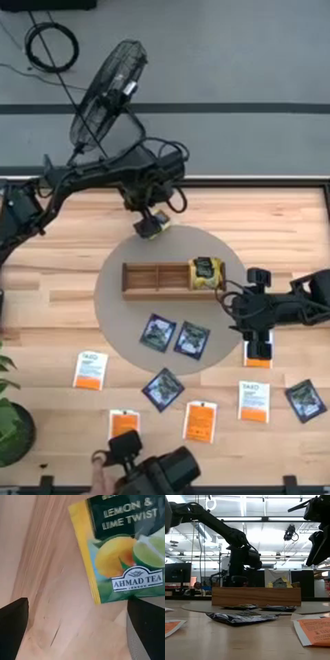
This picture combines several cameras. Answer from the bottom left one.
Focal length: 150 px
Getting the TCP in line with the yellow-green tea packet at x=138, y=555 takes 3.5cm right and 3.8cm up.
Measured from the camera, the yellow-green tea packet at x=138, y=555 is 9.3cm away.
